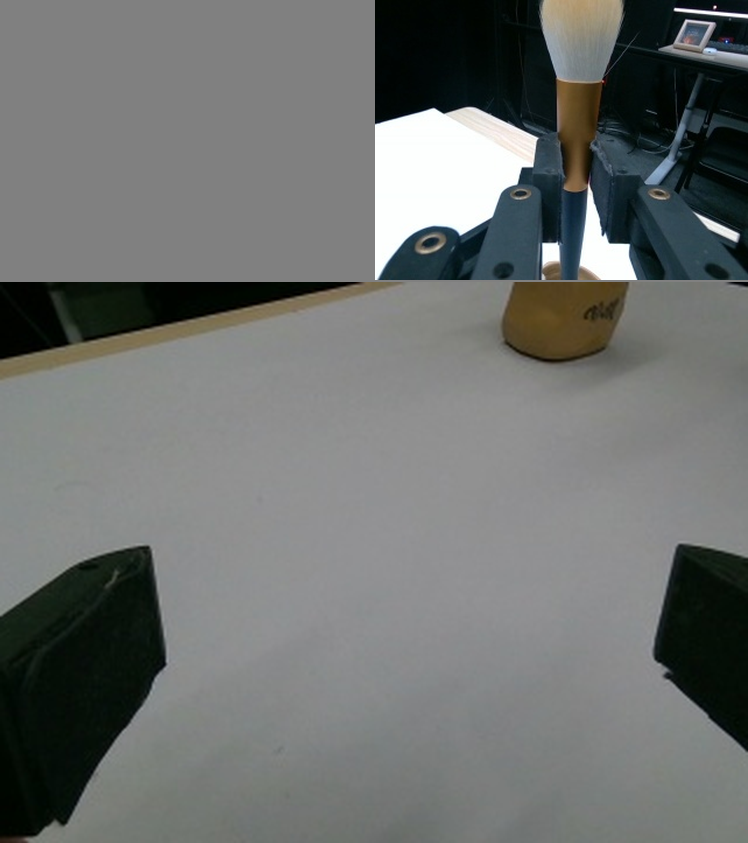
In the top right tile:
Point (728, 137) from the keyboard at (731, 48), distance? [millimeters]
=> 379 millimeters
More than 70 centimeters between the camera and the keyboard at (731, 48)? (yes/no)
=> yes
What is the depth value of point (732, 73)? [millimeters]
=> 787 millimeters
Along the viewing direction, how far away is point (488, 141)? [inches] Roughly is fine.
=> 19 inches
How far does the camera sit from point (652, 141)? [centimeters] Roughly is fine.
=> 185 centimeters
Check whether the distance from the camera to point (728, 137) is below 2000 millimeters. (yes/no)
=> yes
